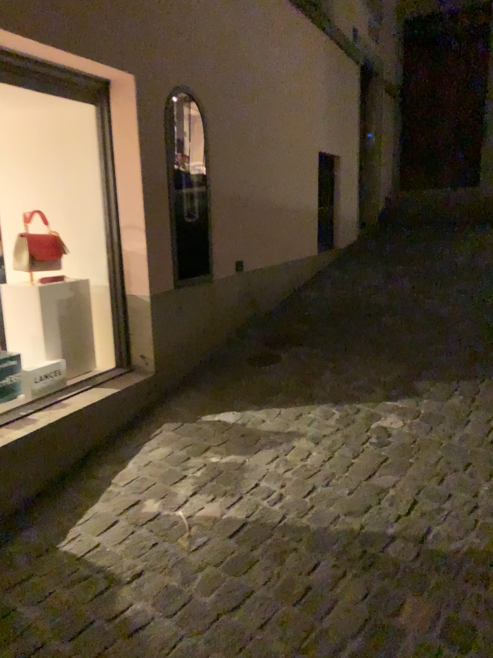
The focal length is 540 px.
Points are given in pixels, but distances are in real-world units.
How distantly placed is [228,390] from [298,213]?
2.35 meters

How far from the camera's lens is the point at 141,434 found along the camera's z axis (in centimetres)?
255

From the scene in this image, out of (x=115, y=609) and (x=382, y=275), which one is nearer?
(x=115, y=609)

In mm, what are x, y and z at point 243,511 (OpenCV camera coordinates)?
(-5, 682, 1948)

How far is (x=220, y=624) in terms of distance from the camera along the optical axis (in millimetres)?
1494

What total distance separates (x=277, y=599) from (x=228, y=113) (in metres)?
2.92

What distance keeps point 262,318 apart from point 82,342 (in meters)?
1.52

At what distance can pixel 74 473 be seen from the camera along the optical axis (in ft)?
7.43

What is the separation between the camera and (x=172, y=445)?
243cm

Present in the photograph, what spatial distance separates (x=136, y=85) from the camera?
2623 millimetres

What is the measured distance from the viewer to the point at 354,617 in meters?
1.48

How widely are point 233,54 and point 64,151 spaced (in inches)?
53.7

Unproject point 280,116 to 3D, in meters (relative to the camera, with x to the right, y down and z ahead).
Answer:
(0.27, -1.63, 4.28)

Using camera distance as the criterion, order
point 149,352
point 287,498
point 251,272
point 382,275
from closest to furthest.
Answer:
point 287,498 → point 149,352 → point 251,272 → point 382,275

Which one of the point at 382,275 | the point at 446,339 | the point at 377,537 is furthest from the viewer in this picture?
the point at 382,275

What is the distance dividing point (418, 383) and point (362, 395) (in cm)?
31

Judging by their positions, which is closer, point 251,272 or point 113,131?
point 113,131

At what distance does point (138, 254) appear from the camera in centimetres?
278

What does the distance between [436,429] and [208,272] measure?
1.70 metres

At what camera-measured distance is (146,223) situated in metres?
2.78

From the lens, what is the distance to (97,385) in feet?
8.82

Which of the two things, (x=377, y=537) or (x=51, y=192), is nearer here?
(x=377, y=537)

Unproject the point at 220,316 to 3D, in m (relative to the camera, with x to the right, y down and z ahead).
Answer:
(-0.16, -0.04, 3.62)
